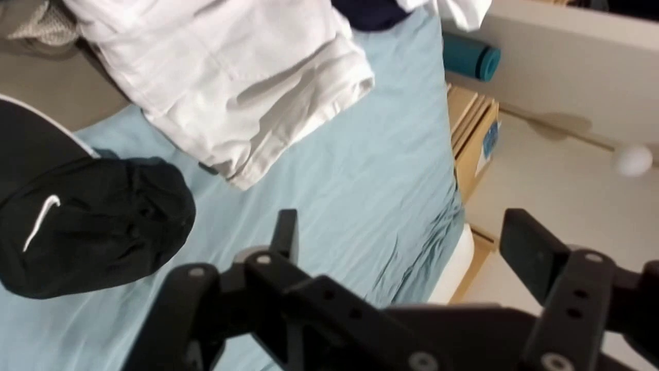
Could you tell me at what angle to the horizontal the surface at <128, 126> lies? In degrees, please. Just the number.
0
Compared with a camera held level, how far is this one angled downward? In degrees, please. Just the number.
30
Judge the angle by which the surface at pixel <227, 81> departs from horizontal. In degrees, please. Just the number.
35
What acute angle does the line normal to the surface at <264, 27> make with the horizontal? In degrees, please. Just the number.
65
